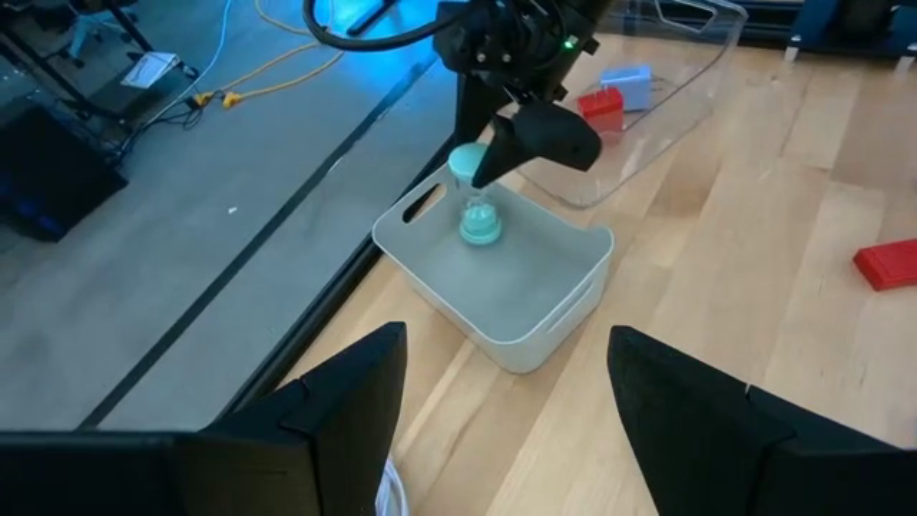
Gripper aimed at the mint-green hourglass at (x=477, y=215), within 3 centimeters?
A: No B: Yes
A: No
How far away from the viewer does the mint-green hourglass at (x=477, y=215) sit?
A: 103.3 centimeters B: 47.7 centimeters C: 223.9 centimeters D: 22.0 centimeters
B: 47.7 centimeters
